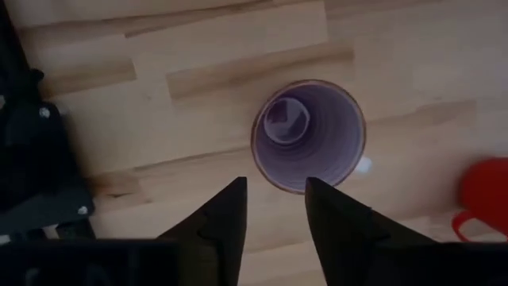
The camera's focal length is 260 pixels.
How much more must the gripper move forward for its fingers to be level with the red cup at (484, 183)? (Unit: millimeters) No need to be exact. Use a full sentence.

Depth-wise, along the approach, the red cup at (484, 183) lies in front of the fingers by 159 mm.

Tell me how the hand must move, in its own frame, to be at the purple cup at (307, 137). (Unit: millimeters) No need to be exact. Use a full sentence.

Measured from the fingertips in the gripper's own frame, the purple cup at (307, 137) lies 45 mm right, 31 mm down and 164 mm forward.

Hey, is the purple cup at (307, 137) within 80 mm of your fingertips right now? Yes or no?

No

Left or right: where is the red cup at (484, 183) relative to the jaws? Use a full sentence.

The red cup at (484, 183) is positioned to the gripper's right.

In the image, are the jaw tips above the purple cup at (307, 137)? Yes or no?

No.

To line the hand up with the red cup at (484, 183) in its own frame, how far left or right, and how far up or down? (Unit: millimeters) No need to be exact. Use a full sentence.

To center the red cup at (484, 183) on the tool axis, the gripper moves 247 mm right and 82 mm down.

